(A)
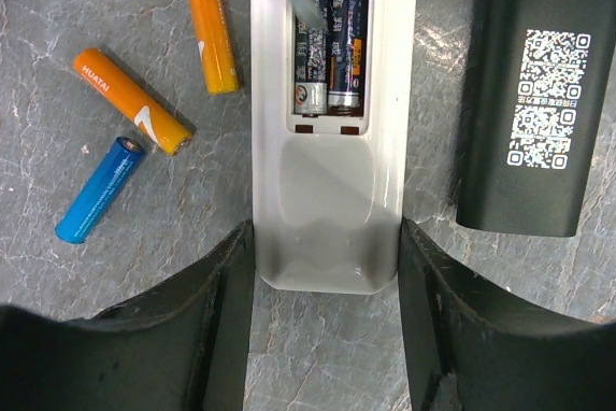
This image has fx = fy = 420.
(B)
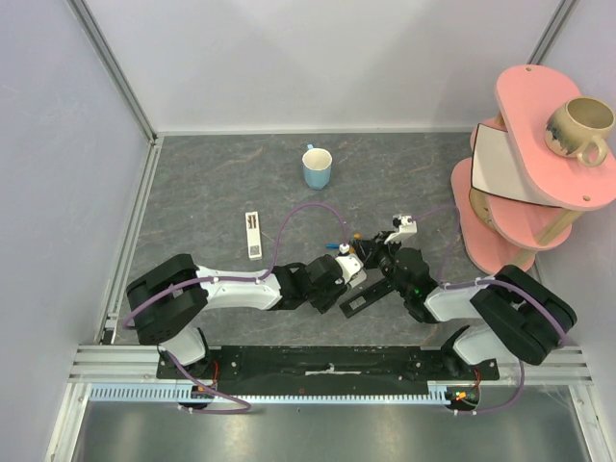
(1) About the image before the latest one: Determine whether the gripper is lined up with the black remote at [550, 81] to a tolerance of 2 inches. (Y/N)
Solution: N
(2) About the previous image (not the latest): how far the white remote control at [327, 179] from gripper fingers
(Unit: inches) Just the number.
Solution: 1.0
